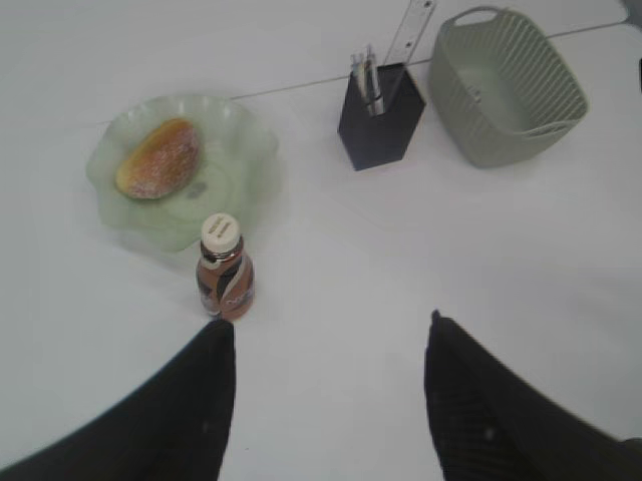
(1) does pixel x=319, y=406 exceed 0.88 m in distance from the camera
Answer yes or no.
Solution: No
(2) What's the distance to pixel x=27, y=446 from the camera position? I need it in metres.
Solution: 0.468 m
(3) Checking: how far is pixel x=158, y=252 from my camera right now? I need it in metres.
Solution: 0.576 m
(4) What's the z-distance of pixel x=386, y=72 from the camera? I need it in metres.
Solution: 0.613 m
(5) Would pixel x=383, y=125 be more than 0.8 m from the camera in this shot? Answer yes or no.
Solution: No
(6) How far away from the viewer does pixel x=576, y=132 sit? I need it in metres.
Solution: 0.736 m
